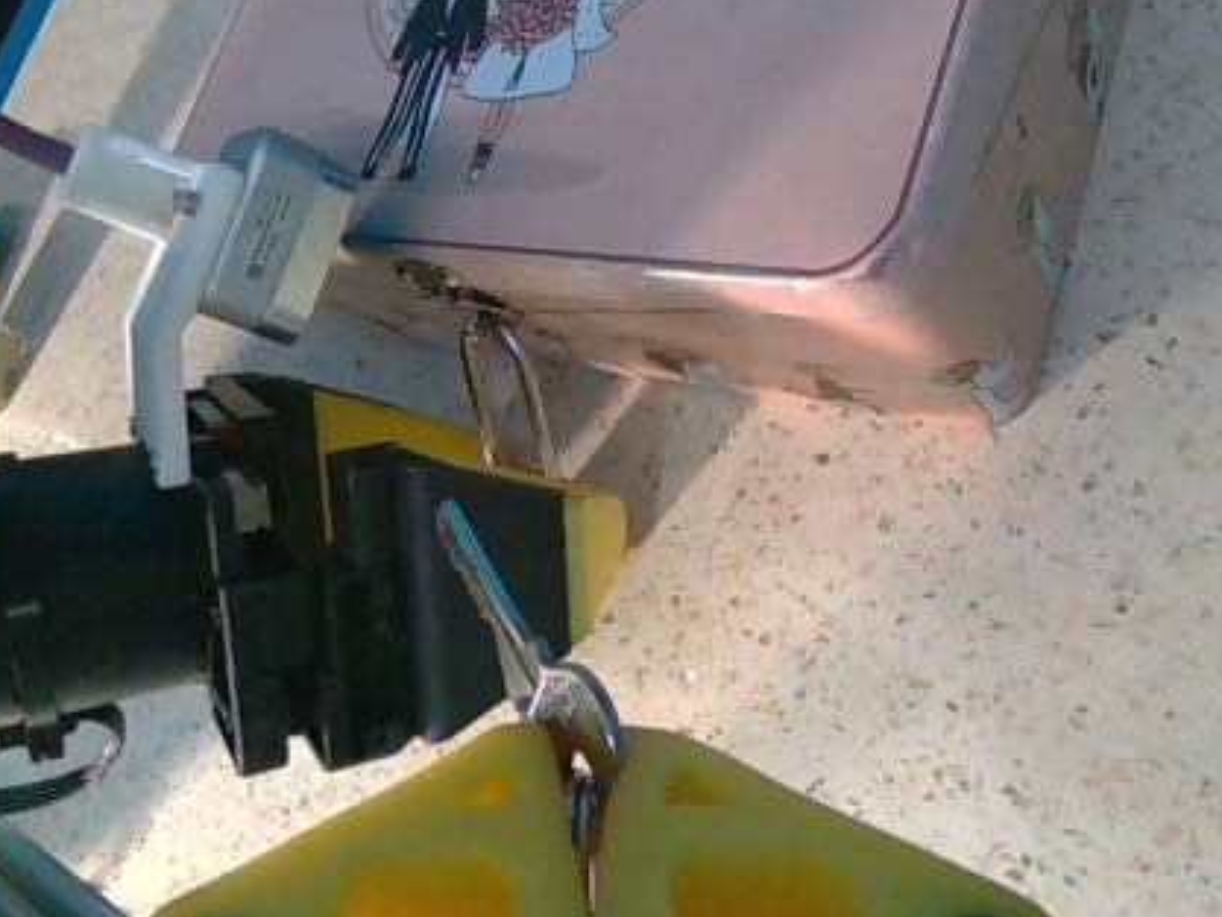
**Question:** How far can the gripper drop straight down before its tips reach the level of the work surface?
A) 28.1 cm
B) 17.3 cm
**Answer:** B

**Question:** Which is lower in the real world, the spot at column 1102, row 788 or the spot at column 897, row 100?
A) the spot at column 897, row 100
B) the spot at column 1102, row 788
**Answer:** B

